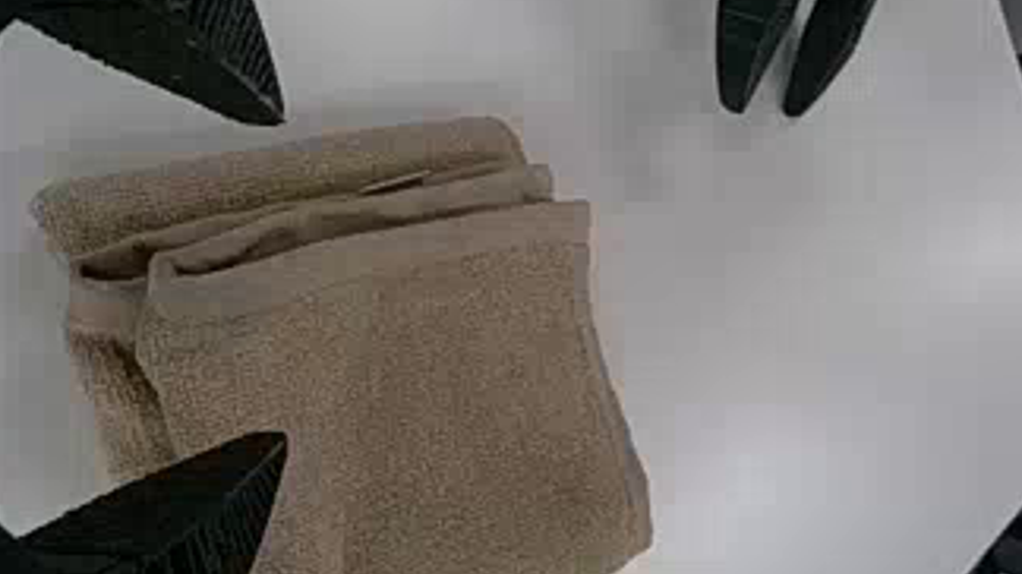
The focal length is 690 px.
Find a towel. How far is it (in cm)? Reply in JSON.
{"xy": [329, 285], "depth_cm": 23.4}
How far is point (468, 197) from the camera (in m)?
0.263
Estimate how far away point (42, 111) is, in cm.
23.7
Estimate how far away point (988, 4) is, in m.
0.518
